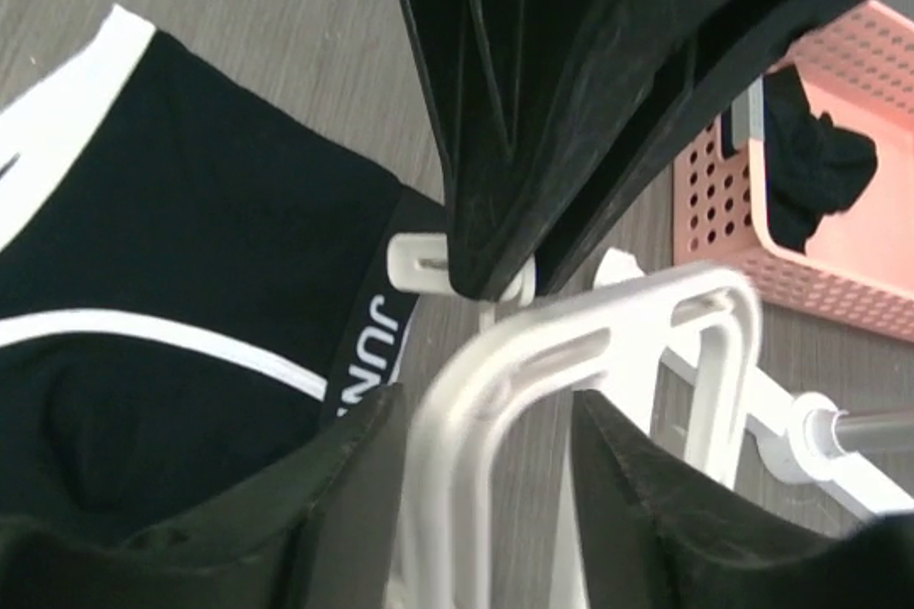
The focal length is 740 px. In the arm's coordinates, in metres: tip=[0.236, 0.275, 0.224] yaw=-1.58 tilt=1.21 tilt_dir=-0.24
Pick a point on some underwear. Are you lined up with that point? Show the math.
Underwear: at (104, 320)
Going straight down, the gripper lands at: (472, 408)
Offset right in the picture ≈ -0.064 m
Offset up in the picture ≈ 0.057 m
Picture right, in the arm's axes = (cos(yaw), sin(yaw)) = (cos(-1.58), sin(-1.58)) = (-0.009, -1.000)
Picture up, in the arm's axes = (-sin(yaw), cos(yaw)) = (1.000, -0.009)
Move = offset right × picture right + offset up × picture up = -0.064 × (-0.009, -1.000) + 0.057 × (1.000, -0.009) = (0.058, 0.063) m
Goal = tip + move = (0.236, 0.275) + (0.058, 0.063) = (0.294, 0.338) m
Distance to move = √(0.058² + 0.063²) = 0.086 m
Lined up (within 0.02 m)? 0.086 ≥ 0.02, so no
